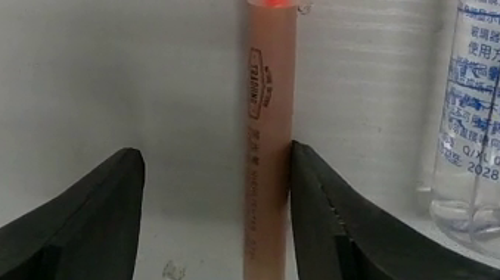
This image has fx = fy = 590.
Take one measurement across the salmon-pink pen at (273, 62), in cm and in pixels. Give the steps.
Real size ≈ 1.1 cm
Edge pixels: (248, 62), (293, 62)
Size in pixels = 293 - 248 = 45 px
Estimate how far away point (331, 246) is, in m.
0.09
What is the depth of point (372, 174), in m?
0.15
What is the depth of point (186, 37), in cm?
14.4
